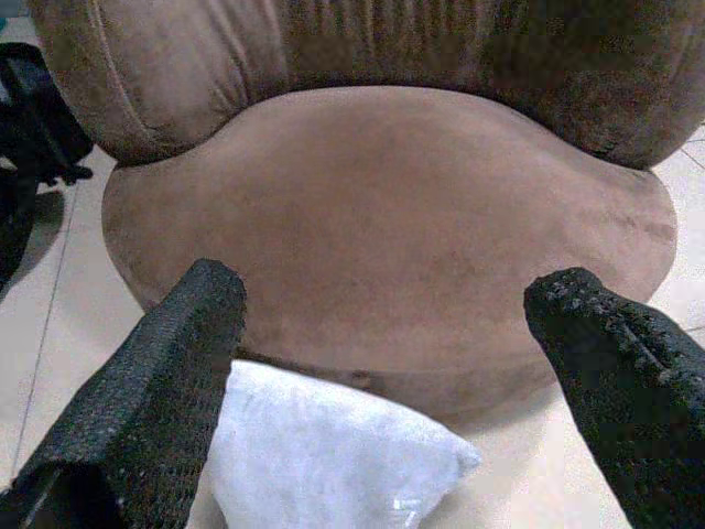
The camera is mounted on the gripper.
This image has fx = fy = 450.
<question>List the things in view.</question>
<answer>Brown padded seat, pale pillow, tiled floor, black object, gripper fingers</answer>
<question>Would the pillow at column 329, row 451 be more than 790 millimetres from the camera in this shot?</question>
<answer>no</answer>
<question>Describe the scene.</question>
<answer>A gripper with two dark, textured fingers faces a brown, soft-looking padded seat with a rounded back. A pale pillow or cushion lies in front of the seat between the fingers. The floor has light tiles, and a black object is partly visible at the left.</answer>
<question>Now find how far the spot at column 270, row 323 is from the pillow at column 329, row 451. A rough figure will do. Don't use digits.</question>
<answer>one hundred forty-four millimetres</answer>
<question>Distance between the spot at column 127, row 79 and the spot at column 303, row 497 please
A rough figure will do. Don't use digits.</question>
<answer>five hundred eight millimetres</answer>
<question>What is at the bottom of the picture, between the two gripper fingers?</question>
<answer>It is a white or pale grey pillow or cushion, partly cut off by the edge of the photo.</answer>
